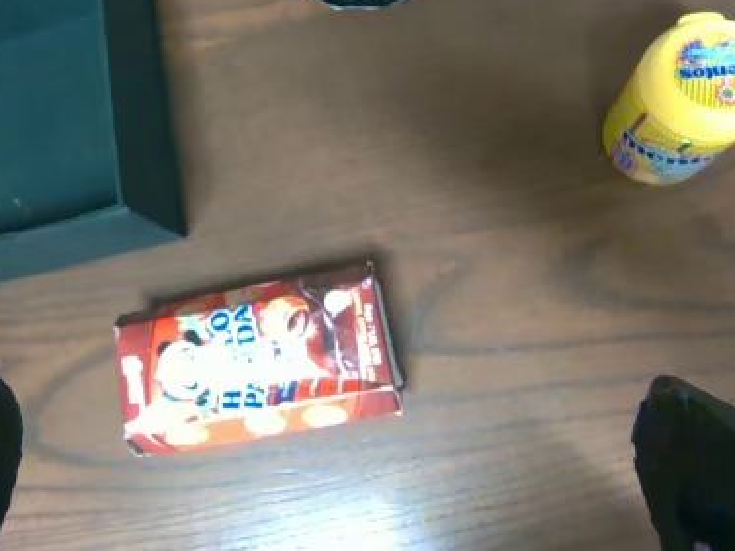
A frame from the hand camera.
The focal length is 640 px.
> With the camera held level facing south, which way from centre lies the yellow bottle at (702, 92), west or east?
West
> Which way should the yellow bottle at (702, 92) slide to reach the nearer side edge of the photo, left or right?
Right
